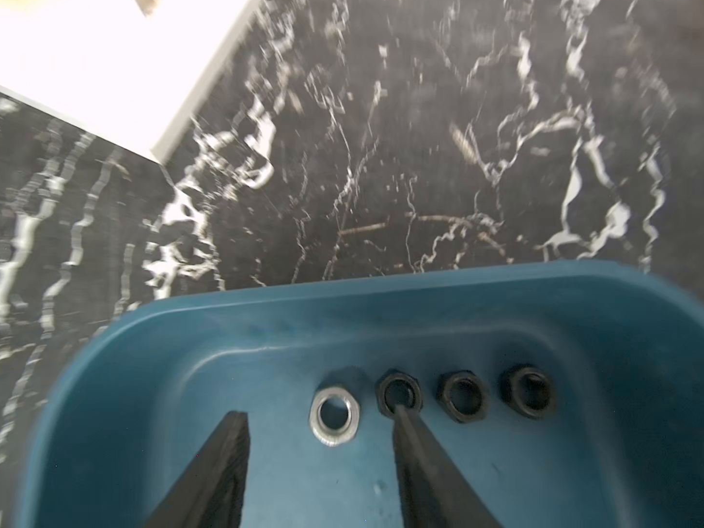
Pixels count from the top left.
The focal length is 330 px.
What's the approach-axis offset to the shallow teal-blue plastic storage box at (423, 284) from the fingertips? 4 centimeters
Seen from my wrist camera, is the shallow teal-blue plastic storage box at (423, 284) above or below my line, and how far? up by 2 centimeters
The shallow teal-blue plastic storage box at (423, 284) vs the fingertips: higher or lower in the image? higher
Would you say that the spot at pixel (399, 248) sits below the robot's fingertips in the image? no
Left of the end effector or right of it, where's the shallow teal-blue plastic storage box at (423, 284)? right
